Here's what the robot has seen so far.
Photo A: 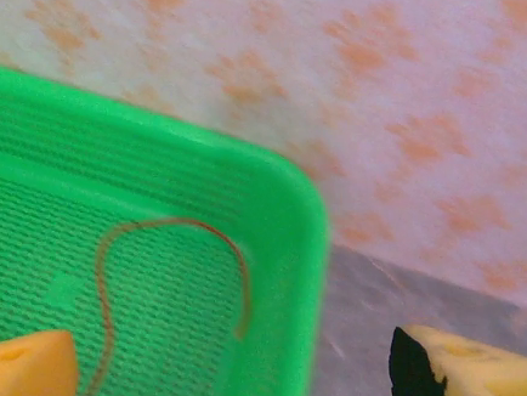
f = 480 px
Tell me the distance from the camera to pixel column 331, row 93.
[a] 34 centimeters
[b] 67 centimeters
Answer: a
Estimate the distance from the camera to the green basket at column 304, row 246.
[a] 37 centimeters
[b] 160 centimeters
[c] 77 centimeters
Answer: a
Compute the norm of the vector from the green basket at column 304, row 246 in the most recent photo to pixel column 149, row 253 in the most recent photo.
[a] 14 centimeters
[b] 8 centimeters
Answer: a
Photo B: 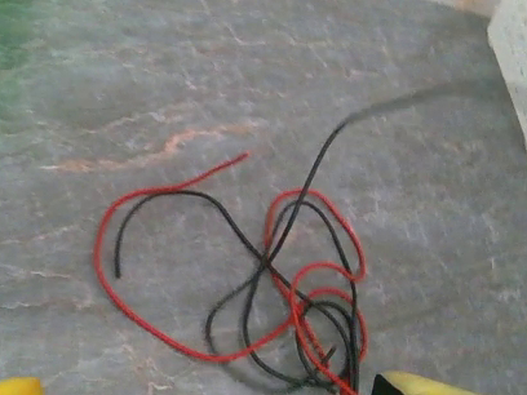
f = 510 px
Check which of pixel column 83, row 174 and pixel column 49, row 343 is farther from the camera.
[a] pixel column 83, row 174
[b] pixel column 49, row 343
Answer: a
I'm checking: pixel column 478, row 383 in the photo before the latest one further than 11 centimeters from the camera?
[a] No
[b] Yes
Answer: a
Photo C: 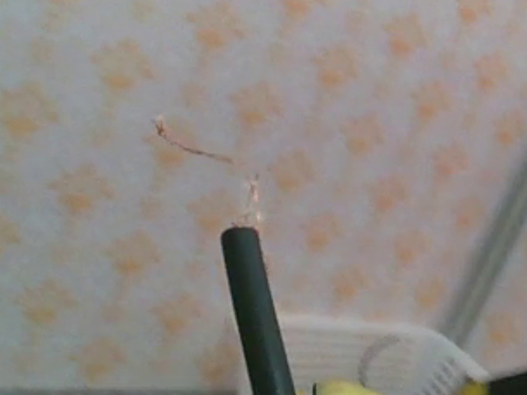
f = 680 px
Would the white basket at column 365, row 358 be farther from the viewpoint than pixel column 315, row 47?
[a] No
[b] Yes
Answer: b
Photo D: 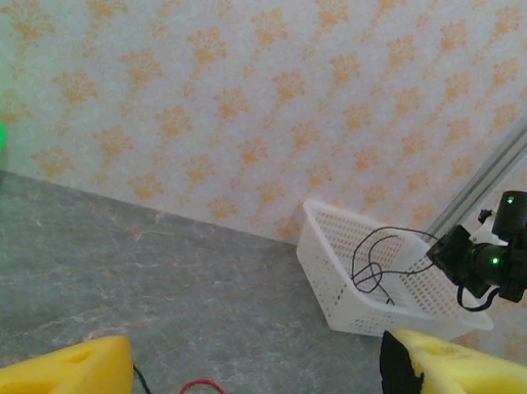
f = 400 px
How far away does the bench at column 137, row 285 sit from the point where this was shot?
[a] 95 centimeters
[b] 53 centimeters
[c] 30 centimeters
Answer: b
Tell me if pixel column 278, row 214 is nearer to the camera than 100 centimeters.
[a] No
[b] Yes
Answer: b
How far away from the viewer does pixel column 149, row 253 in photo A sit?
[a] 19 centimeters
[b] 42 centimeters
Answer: b
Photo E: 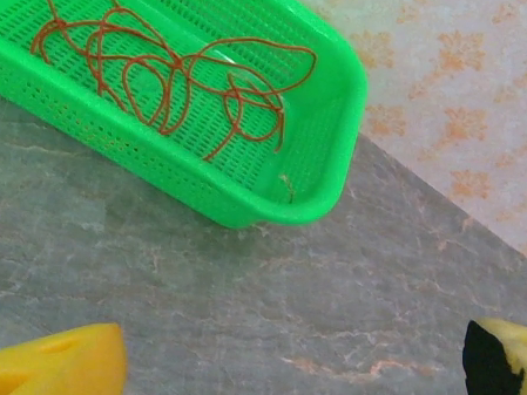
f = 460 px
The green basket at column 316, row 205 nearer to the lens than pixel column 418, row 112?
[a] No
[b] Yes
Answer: b
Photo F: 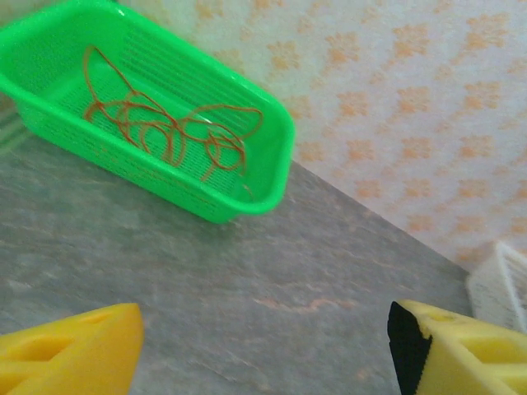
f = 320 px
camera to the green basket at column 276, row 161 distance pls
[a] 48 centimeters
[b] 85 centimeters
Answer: a
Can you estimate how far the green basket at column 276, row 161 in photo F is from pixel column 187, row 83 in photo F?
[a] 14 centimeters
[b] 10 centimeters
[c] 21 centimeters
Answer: c
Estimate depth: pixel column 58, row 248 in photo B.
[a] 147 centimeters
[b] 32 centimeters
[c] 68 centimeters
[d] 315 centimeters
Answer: b
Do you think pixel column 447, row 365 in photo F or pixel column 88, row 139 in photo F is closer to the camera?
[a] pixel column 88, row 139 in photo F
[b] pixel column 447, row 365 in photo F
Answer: b
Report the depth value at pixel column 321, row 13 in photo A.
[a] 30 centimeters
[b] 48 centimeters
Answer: a
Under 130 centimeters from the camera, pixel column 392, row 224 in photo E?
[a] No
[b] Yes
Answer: b
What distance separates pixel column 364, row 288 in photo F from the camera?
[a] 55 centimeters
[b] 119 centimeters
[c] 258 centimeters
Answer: a
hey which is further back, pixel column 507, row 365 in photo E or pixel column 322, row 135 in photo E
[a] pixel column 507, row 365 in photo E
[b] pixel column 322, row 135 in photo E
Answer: b
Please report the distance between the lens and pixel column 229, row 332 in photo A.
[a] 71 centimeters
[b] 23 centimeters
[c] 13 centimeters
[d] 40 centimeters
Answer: d
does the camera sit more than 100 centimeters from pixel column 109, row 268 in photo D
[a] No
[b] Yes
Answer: a
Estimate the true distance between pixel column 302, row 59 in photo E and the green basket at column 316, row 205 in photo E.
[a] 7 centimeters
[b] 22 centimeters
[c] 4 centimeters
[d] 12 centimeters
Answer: b
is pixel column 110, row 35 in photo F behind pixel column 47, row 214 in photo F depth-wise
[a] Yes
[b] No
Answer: a
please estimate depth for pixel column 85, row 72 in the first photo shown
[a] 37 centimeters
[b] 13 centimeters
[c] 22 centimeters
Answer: a
